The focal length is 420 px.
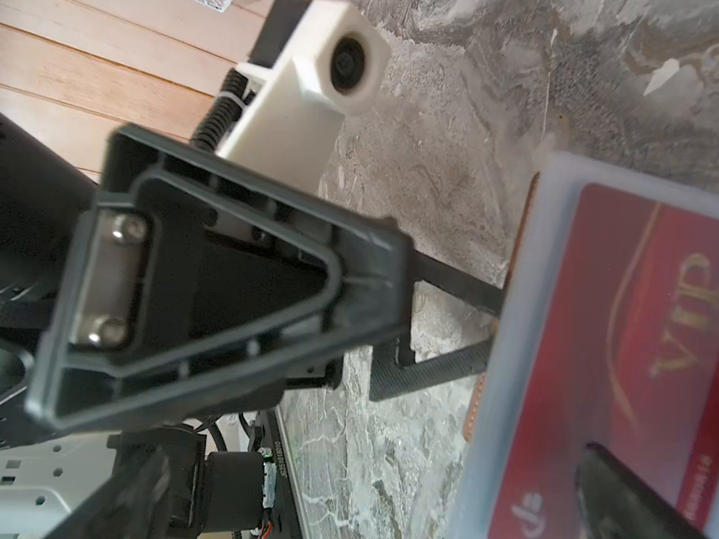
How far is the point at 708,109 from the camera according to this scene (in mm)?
122

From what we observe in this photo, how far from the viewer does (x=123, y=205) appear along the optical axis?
0.09 metres

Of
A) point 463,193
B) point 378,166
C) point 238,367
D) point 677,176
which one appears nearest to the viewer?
point 238,367

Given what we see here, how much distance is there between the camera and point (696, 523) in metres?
0.10

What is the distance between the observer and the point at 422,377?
17.2 cm

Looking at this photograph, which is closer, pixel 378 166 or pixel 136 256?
pixel 136 256

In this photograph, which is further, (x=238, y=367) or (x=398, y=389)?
(x=398, y=389)

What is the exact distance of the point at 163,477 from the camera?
9.5cm

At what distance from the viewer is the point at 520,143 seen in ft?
0.63

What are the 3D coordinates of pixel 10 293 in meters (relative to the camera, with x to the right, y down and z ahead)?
(-0.128, 0.008, 0.159)

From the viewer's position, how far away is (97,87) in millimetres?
539

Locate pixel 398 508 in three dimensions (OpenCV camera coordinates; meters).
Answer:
(0.022, 0.121, 0.242)

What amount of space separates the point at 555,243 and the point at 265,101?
110 millimetres

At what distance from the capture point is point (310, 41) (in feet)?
0.48

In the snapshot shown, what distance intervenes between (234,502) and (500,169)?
1.158 ft

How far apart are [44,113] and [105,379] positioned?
60.2cm

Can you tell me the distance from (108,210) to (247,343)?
0.04 m
